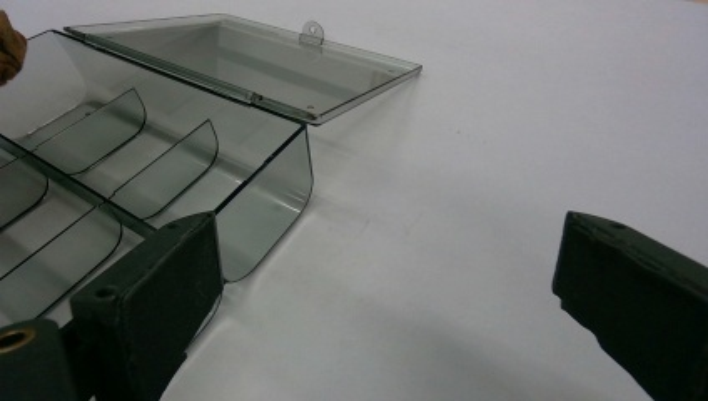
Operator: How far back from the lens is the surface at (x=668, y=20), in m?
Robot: Approx. 0.269 metres.
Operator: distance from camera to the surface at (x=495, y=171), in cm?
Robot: Approx. 18.1 centimetres.
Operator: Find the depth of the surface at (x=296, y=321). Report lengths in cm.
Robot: Approx. 13.6 centimetres.
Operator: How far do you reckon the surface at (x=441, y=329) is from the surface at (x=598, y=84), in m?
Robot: Approx. 0.192 metres.
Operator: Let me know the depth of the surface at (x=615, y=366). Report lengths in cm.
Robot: Approx. 12.2 centimetres.
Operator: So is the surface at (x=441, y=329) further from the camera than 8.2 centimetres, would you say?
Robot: Yes.
